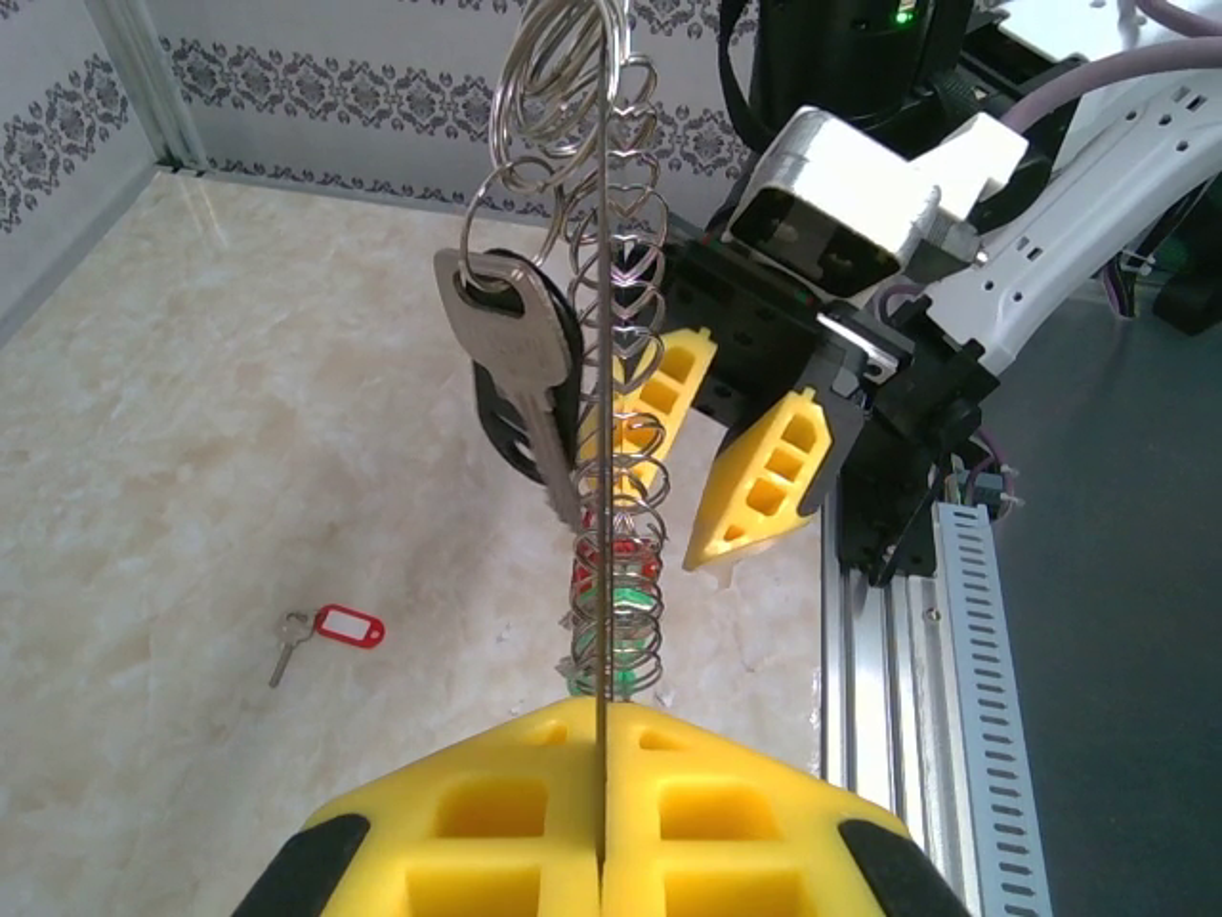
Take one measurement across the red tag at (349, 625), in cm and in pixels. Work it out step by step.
Actual size: about 4.9 cm
Endpoints: (316, 615), (383, 637)
Apparent size = sqrt((383 - 316)^2 + (637 - 615)^2) = 71 px
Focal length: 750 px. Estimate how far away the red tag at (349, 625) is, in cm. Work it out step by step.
Distance = focal length * actual size / apparent size = 750 * 4.9 / 71 = 51.8 cm
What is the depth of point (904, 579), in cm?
54.9
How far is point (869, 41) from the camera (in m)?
0.23
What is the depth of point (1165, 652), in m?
0.52
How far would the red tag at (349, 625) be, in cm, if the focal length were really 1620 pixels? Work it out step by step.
Distance = focal length * actual size / apparent size = 1620 * 4.9 / 71 = 111.8 cm
